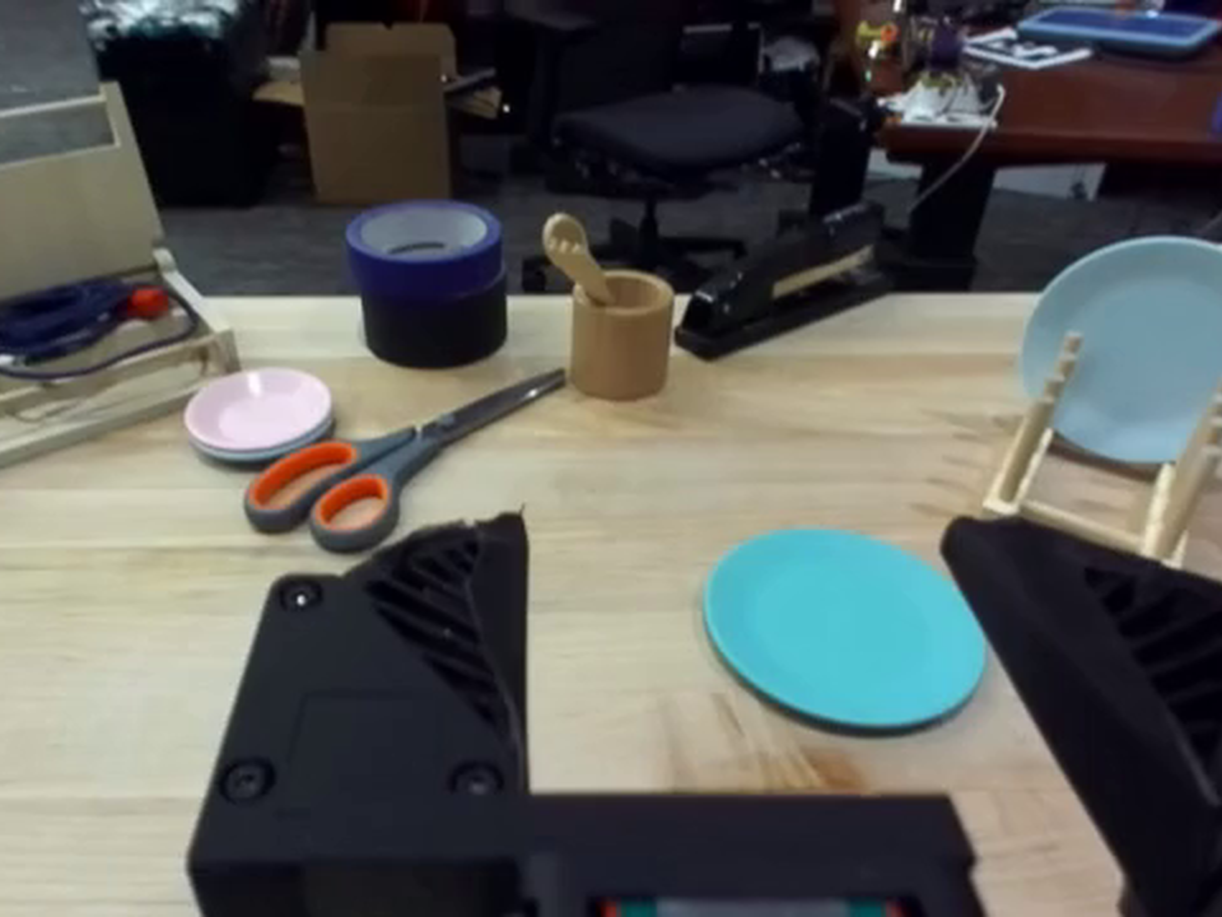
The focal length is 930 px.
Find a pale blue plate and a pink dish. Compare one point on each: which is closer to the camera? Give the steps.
Pale blue plate: at (1177, 314), depth ≈ 44.7 cm
Pink dish: at (260, 408), depth ≈ 52.5 cm
Depths: 44.7 < 52.5
Answer: pale blue plate
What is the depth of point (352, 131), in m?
2.96
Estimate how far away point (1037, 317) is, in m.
0.48
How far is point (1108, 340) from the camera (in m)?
0.47
